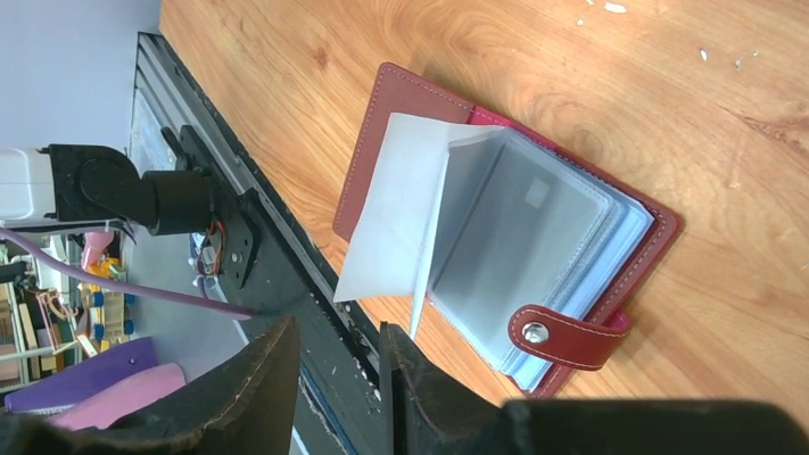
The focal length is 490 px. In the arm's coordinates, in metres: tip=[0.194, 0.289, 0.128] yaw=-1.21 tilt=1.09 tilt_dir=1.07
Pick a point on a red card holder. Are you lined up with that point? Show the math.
Red card holder: pixel (577, 344)
Where the gripper would land, going straight down: (531, 288)
Gap right in the picture ~ 0.029 m
Gap up in the picture ~ -0.015 m
Picture right, in the arm's axes = (cos(yaw), sin(yaw)) = (cos(-1.21), sin(-1.21)) = (0.353, -0.936)
Picture up, in the arm's axes = (-sin(yaw), cos(yaw)) = (0.936, 0.353)
Move = gap right * picture right + gap up * picture up = 0.029 * (0.353, -0.936) + (-0.015) * (0.936, 0.353) = (-0.004, -0.032) m
Target = tip + move = (0.194, 0.289) + (-0.004, -0.032) = (0.190, 0.257) m
Length of the move = sqrt((-0.004)**2 + (-0.032)**2) = 0.032 m
Lined up (within 0.02 m)? 0.032 >= 0.02, so no
